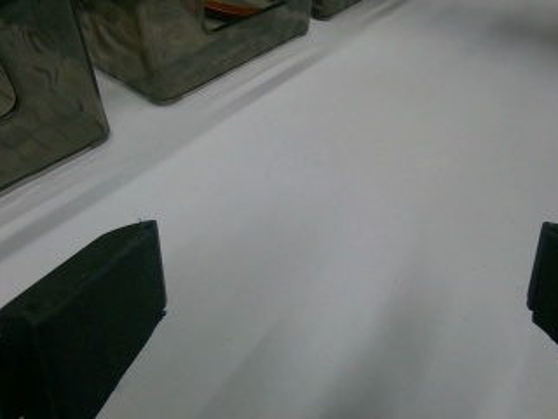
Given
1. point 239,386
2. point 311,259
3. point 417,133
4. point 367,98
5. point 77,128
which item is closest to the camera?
point 239,386

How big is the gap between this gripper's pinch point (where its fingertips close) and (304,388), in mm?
55

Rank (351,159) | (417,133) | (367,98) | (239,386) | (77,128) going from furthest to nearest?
(367,98)
(417,133)
(351,159)
(77,128)
(239,386)

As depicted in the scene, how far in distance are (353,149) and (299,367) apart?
0.404 ft

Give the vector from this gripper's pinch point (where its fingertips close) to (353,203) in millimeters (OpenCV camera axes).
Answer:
(17, -11, 70)

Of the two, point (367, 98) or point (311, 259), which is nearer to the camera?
point (311, 259)

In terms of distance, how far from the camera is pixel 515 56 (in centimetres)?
30.7

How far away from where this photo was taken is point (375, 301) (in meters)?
0.148

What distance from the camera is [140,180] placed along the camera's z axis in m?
0.183

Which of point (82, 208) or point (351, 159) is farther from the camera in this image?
point (351, 159)

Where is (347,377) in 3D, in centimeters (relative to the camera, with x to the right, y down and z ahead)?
(2.4, 5.8, 12.8)

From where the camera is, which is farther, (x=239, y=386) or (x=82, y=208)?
(x=82, y=208)

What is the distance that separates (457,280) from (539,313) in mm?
80

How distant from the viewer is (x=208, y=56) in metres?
0.225

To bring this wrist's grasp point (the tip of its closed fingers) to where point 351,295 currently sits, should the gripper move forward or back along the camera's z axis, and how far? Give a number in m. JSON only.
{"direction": "forward", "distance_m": 0.037}

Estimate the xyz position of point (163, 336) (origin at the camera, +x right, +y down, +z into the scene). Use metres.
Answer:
(-0.040, 0.044, 0.135)

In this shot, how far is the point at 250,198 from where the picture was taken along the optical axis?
0.180 m

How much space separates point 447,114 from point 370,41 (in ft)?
0.333

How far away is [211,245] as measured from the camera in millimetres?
161

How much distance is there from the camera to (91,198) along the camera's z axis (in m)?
0.174

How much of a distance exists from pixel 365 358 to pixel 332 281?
3.2 centimetres

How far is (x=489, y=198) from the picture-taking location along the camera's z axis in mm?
191

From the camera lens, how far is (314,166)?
19.8 centimetres

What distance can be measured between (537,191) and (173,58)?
0.212m

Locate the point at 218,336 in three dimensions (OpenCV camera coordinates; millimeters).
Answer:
(-21, 45, 136)

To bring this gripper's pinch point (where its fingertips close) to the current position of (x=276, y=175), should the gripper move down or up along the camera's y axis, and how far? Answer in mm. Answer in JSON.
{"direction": "up", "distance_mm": 25}

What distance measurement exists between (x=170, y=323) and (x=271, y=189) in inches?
3.03
